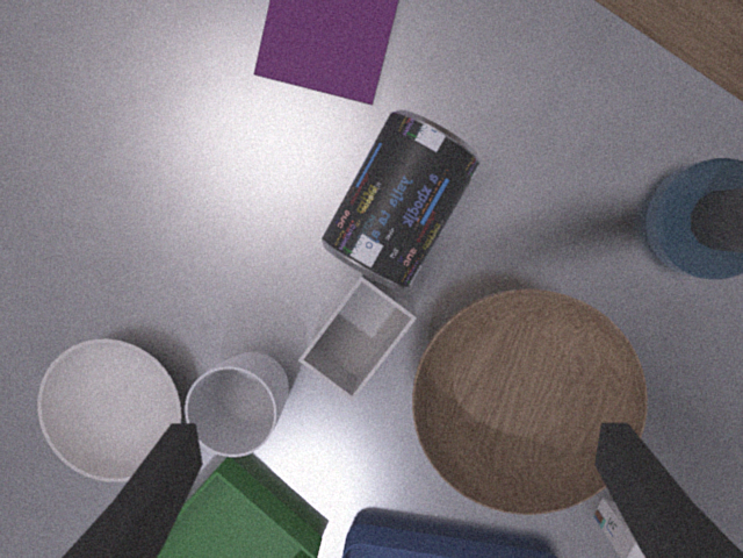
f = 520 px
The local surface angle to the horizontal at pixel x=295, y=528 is 90 degrees.
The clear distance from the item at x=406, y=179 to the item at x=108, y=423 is 163 millimetres.
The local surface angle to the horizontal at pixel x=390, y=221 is 3 degrees.
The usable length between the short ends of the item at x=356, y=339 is 73 millimetres.
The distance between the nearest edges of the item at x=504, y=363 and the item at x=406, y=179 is 36 millimetres.
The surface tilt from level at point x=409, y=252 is 40 degrees.
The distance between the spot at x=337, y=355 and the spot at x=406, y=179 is 164 millimetres.
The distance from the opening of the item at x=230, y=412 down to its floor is 57 millimetres.
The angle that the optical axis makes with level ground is 83 degrees.
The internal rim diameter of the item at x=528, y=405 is 161 millimetres.
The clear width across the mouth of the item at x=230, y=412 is 65 millimetres.
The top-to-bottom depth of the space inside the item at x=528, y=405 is 54 millimetres.
